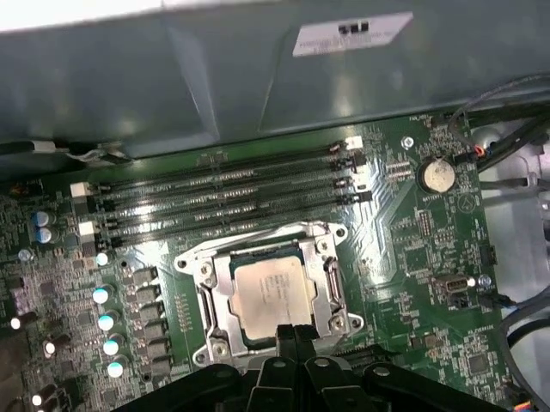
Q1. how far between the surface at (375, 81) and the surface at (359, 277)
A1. approximately 12cm

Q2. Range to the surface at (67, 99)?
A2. approximately 10cm

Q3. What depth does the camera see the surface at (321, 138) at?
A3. approximately 20cm

